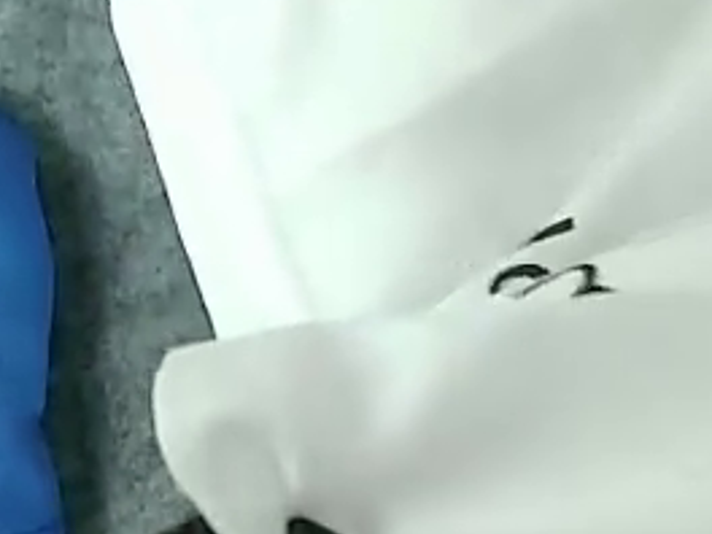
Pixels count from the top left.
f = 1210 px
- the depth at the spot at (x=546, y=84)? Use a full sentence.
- The estimated depth of the spot at (x=546, y=84) from the camera is 249mm.
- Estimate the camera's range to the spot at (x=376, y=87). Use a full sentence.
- Judging by eye, the spot at (x=376, y=87) is 255mm from the camera.
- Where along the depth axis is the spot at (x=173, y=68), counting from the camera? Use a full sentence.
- Along the camera's viewing axis, the spot at (x=173, y=68) is 262mm out.
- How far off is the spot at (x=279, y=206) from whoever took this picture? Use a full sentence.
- The distance from the camera to the spot at (x=279, y=206) is 257mm.
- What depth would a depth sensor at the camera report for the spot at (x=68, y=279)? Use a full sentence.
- From the viewpoint of this photo, the spot at (x=68, y=279) is 263mm away.
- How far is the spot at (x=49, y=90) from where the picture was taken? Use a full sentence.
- Relative to the camera, the spot at (x=49, y=90) sits at a depth of 265mm.
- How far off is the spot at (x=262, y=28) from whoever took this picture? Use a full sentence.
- The spot at (x=262, y=28) appears at a camera distance of 261mm.
